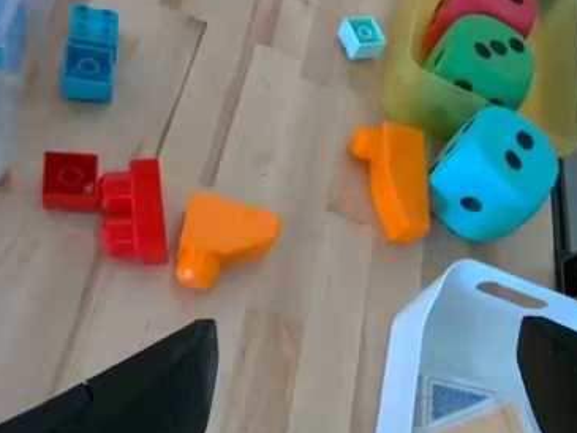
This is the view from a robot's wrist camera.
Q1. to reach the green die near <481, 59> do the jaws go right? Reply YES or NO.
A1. YES

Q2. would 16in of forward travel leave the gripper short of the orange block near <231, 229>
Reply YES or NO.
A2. NO

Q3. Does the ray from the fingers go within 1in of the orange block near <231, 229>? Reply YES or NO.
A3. NO

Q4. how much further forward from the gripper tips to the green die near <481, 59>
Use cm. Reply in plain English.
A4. Moving straight along its axis, the tool tip reaches the level of the green die near <481, 59> after 35.4cm.

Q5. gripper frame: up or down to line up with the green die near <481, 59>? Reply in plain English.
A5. In the tool frame, pointing straight at the green die near <481, 59> requires the gripper to move up.

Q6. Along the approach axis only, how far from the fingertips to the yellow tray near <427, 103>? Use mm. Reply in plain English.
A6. Only counting the approach direction, the yellow tray near <427, 103> is forward of the fingertip plane by 361mm.

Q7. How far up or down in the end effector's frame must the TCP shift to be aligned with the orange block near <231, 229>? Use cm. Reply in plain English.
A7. The up/down move of the end effector in its own frame that lines it up with the orange block near <231, 229> is 4.8cm down.

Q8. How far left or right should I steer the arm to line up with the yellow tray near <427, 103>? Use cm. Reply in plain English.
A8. To line the gripper up with the yellow tray near <427, 103>, it needs to move 7.6cm right.

